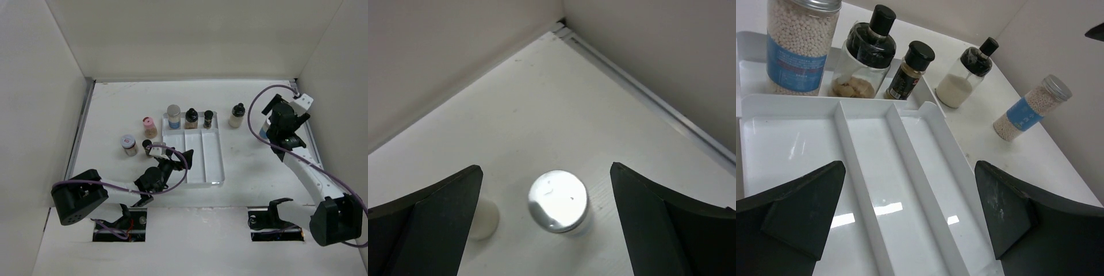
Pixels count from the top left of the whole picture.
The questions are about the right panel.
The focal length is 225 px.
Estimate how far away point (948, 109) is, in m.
0.459
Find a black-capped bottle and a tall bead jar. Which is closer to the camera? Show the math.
Black-capped bottle: pixel (864, 63), depth ~ 26.3 cm
Tall bead jar: pixel (799, 46), depth ~ 21.1 cm
Comparison: 21.1 < 26.3
Closer to the camera: tall bead jar
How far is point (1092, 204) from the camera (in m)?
0.526
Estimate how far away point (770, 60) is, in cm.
23.0
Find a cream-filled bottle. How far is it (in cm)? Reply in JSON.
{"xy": [965, 77], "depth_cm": 41.2}
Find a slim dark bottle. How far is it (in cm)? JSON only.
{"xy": [908, 72], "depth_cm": 33.0}
